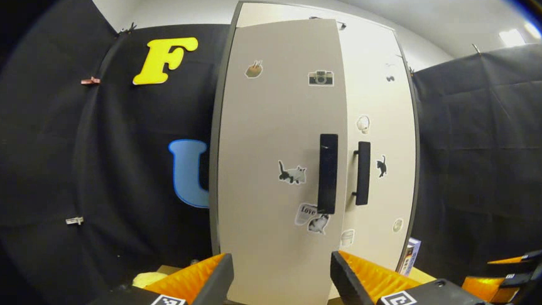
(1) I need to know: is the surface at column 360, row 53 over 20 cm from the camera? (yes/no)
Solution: Yes.
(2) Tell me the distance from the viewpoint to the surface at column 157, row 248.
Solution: 65.4 cm.
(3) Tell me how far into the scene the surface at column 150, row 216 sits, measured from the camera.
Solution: 66.7 cm.
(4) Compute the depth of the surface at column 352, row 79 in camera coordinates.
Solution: 41.6 cm.
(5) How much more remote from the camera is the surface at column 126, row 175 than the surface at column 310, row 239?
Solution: 33.8 cm.
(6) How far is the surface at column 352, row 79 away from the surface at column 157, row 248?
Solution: 95.6 cm.
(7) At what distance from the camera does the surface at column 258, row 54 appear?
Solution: 38.7 cm.
